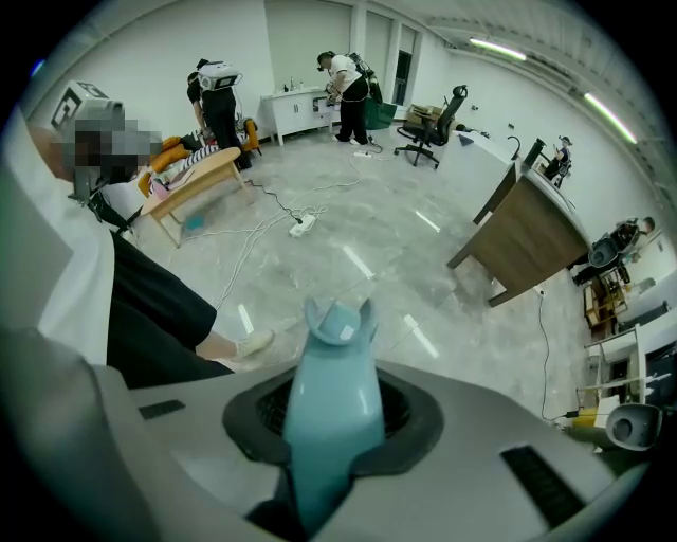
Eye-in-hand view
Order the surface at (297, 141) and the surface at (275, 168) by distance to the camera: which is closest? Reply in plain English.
The closer one is the surface at (275, 168).
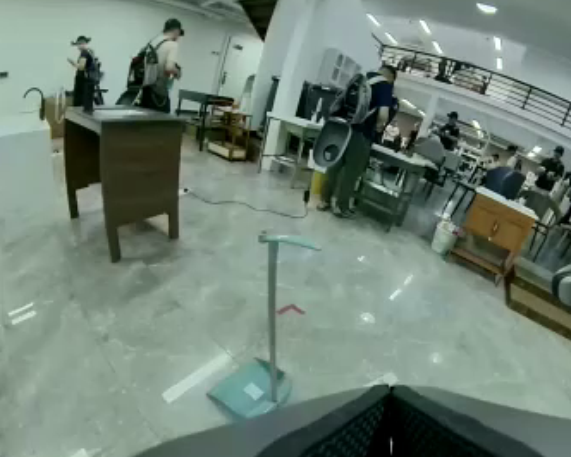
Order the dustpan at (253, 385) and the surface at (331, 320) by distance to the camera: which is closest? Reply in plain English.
The closer one is the dustpan at (253, 385).
